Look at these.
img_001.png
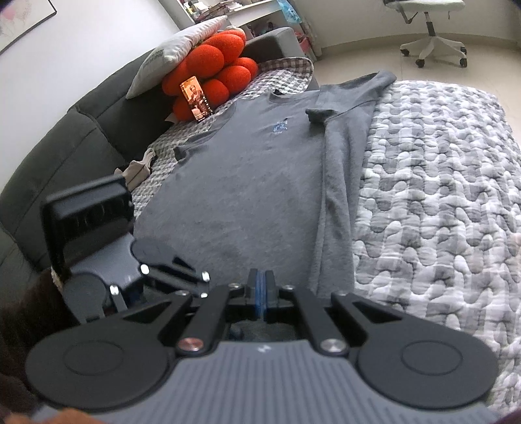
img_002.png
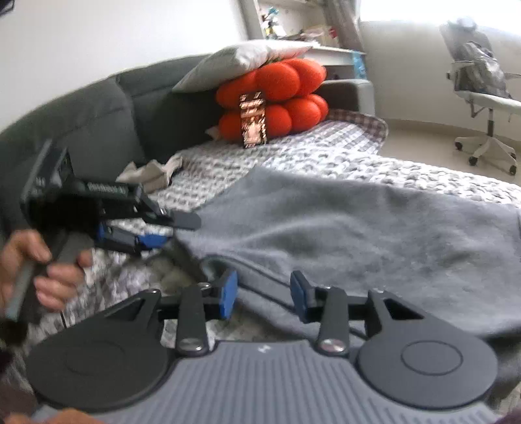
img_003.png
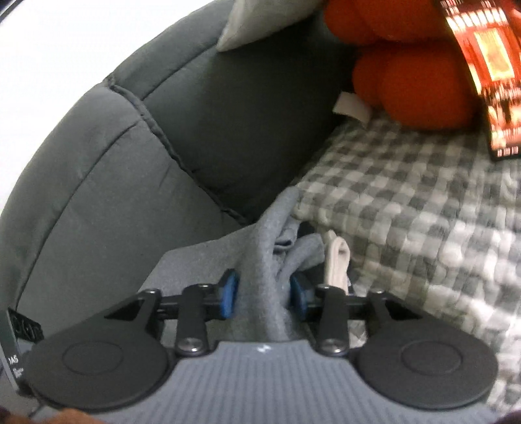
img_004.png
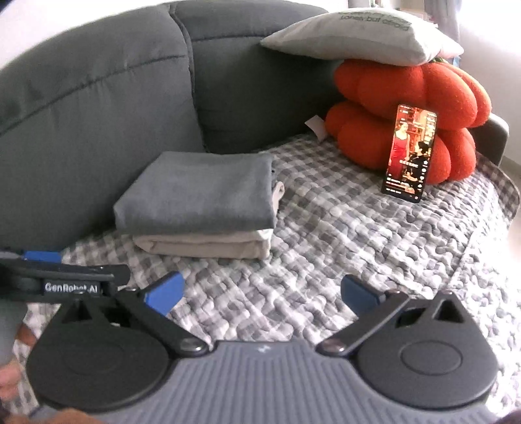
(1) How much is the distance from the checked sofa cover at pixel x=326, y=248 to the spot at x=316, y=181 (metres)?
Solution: 0.144
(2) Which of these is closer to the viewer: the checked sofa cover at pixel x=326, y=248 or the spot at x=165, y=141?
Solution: checked sofa cover at pixel x=326, y=248
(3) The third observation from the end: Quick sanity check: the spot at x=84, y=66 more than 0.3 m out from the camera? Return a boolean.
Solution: True
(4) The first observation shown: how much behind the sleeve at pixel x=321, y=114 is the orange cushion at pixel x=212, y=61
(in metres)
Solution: 0.343
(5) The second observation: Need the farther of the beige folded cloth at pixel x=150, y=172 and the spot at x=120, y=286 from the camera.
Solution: beige folded cloth at pixel x=150, y=172
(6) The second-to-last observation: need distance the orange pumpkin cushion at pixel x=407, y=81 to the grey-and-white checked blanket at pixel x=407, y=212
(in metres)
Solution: 0.160
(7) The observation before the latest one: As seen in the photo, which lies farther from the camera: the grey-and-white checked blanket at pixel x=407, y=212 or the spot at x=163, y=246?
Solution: spot at x=163, y=246
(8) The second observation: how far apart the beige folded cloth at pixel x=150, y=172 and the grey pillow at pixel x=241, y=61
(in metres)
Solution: 0.384
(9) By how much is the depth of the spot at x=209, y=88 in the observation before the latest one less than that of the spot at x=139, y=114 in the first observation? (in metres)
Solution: 0.552
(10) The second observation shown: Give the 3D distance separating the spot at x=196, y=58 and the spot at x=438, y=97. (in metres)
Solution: 2.003
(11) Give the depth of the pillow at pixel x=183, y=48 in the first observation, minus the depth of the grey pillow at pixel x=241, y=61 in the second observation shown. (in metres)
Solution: 0.098
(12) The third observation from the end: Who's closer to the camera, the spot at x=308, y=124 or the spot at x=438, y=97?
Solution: spot at x=308, y=124
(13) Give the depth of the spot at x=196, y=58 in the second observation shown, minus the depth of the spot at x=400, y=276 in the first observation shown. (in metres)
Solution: 0.739
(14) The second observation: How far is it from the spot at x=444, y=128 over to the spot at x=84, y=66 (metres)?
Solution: 2.599
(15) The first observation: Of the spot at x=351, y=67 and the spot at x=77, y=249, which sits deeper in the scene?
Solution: spot at x=351, y=67
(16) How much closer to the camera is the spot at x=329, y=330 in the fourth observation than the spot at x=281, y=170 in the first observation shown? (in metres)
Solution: 0.098
